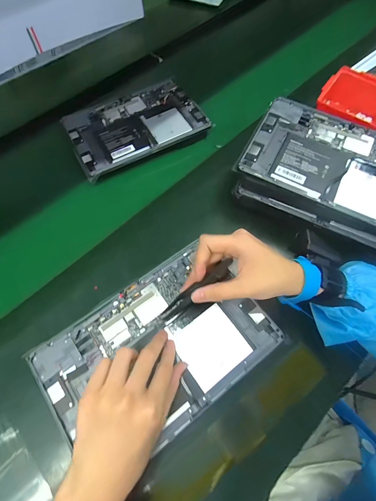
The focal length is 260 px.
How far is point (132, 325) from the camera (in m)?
0.30
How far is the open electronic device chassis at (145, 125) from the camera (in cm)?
51.0
